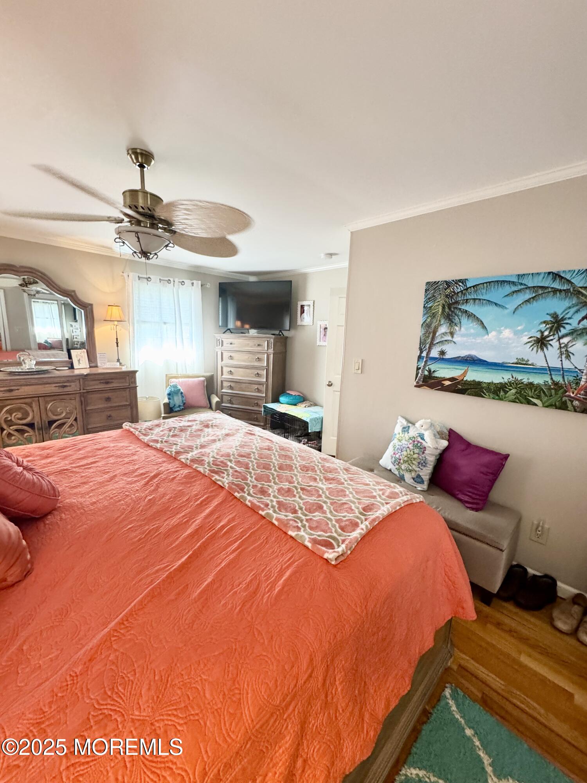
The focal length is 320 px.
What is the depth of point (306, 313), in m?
4.689
